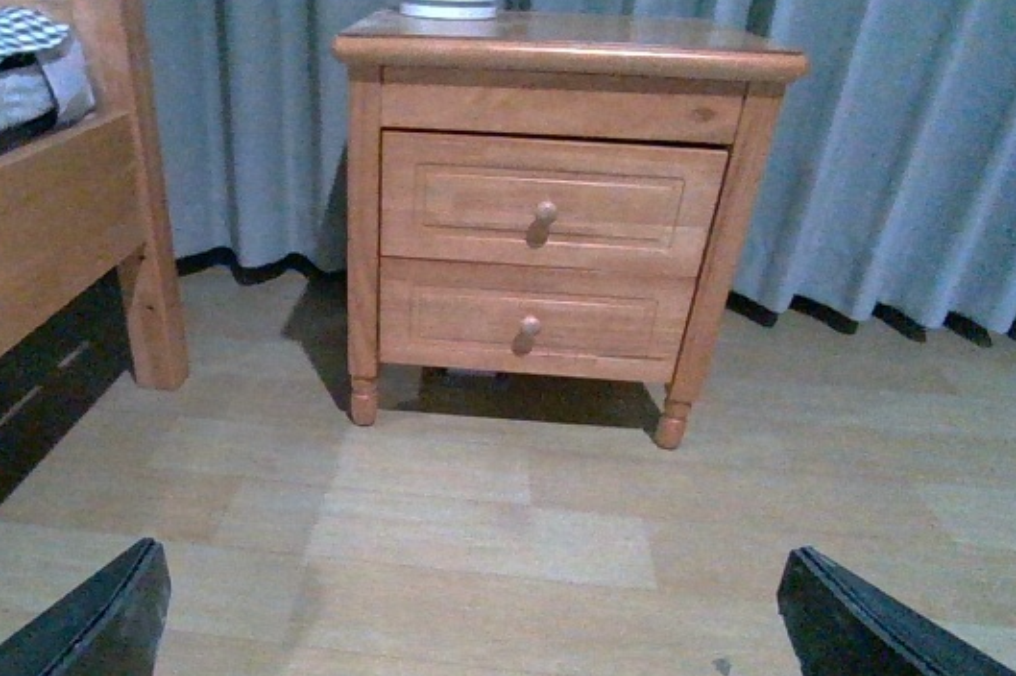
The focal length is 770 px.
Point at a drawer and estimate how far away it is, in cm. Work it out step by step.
Location: (465, 198)
Edge pixels: (383, 194), (713, 213)
Size in pixels = √((713 - 383)² + (213 - 194)²) = 331 px
Actual size ≈ 36.8 cm
Distance from the camera = focal length × actual size / size in pixels = 770 × 36.8 / 331 = 85.6 cm
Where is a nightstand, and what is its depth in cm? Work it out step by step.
Location: (554, 169)
Edge pixels: (350, 216), (741, 238)
Size in pixels = √((741 - 350)² + (238 - 216)²) = 392 px
Actual size ≈ 44.0 cm
Distance from the camera = focal length × actual size / size in pixels = 770 × 44.0 / 392 = 86.4 cm
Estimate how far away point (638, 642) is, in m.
0.727
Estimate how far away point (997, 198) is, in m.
1.186
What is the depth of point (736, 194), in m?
0.827
